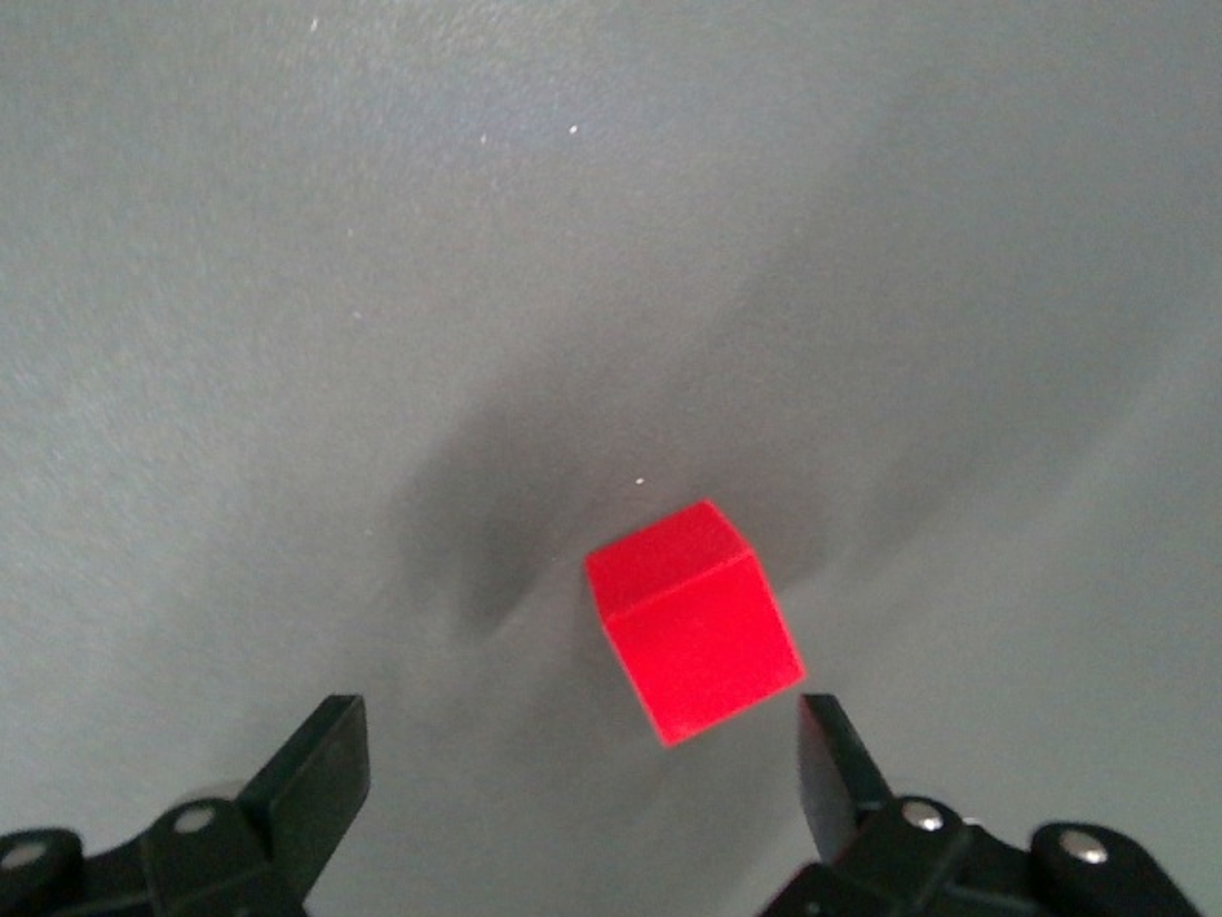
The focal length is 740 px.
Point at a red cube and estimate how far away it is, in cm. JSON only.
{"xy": [694, 625], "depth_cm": 15.5}
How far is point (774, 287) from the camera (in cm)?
17.6
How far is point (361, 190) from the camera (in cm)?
15.4
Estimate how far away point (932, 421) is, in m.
0.192
